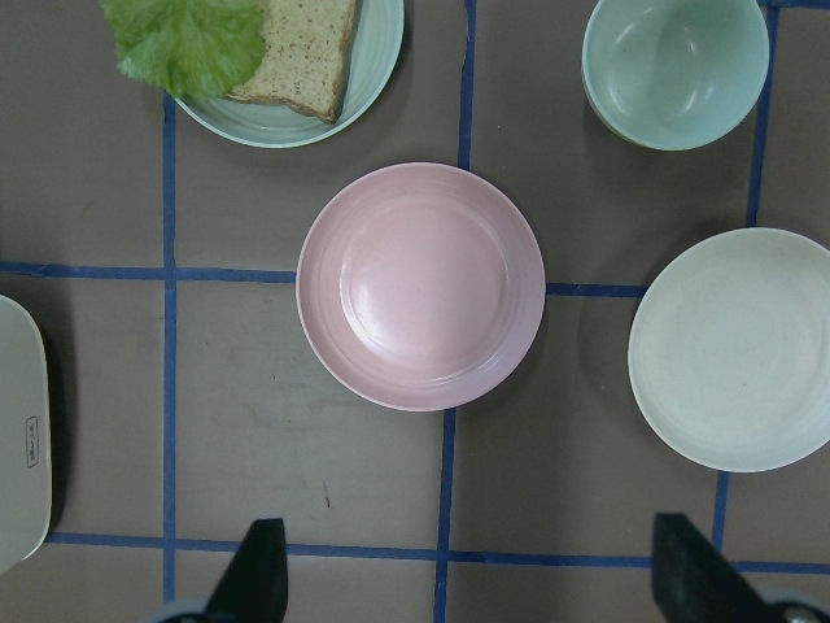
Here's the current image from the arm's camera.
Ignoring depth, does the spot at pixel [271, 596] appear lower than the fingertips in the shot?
Yes.

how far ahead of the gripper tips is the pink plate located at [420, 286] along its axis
The approach-axis offset between the TCP and the pink plate located at [420, 286] is 34.8 centimeters.

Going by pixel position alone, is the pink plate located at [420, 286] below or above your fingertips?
In the shot, the pink plate located at [420, 286] is above the fingertips.

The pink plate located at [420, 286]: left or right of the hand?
Relative to the end effector, the pink plate located at [420, 286] falls on the left.

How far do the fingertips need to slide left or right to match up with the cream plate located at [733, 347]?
In the left-right direction, the cream plate located at [733, 347] is displaced from the claw by 25.2 centimeters right.

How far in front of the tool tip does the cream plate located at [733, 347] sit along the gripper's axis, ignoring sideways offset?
The forward distance from the fingertips along the tool axis to the cream plate located at [733, 347] is 34.4 centimeters.

